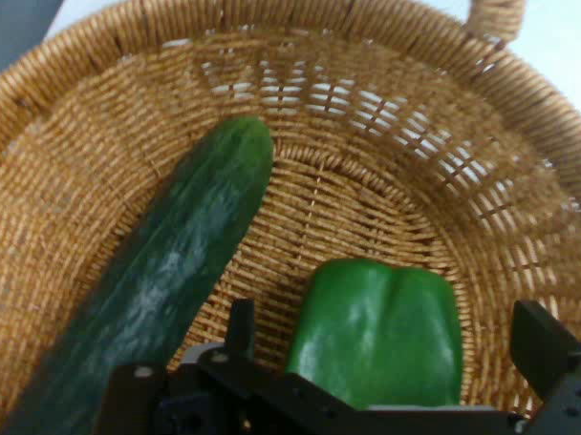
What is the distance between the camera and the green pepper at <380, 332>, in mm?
Approx. 203mm.
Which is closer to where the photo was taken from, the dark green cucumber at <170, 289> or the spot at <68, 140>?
The dark green cucumber at <170, 289>.
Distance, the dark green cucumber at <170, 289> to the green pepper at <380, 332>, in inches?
Approx. 3.1in.
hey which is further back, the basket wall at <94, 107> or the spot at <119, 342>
The basket wall at <94, 107>.
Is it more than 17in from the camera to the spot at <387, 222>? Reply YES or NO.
NO.
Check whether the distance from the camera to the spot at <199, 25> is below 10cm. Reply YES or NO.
NO.
